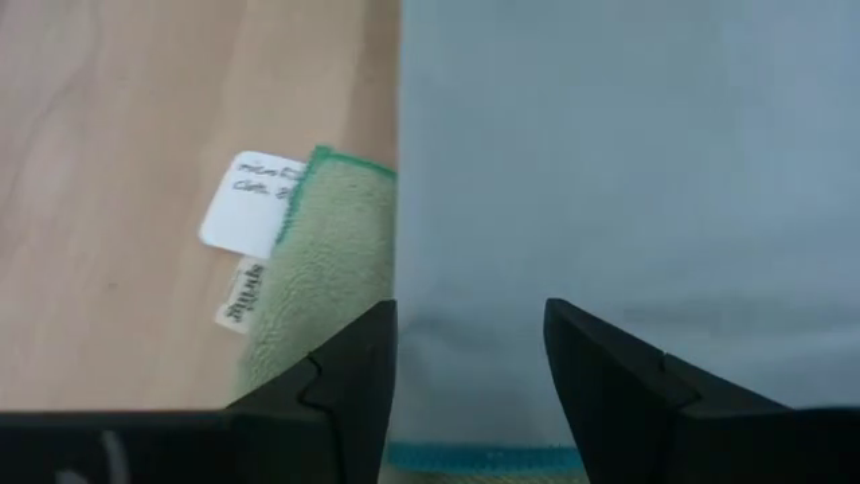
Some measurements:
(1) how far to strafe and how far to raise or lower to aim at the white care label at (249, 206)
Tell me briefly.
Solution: Adjust 0.071m left and 0.019m up.
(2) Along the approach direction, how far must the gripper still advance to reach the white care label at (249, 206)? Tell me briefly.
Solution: The white care label at (249, 206) is 0.043m ahead.
